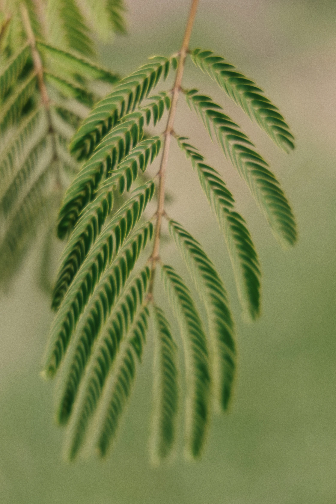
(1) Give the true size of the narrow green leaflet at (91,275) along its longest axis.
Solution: The object referred to as the narrow green leaflet at (91,275) is roughly 9.8 centimetres long.
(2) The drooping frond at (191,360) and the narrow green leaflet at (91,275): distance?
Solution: The 3D distance between the drooping frond at (191,360) and the narrow green leaflet at (91,275) comes to 6.3 centimetres.
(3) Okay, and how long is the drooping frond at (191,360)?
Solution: The estimated length of the drooping frond at (191,360) is 9.0 centimetres.
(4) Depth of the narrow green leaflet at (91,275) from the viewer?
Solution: The narrow green leaflet at (91,275) lies at roughly 28.5 centimetres from the camera.
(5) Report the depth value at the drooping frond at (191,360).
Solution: The camera sees the drooping frond at (191,360) at a depth of 30.2 centimetres.
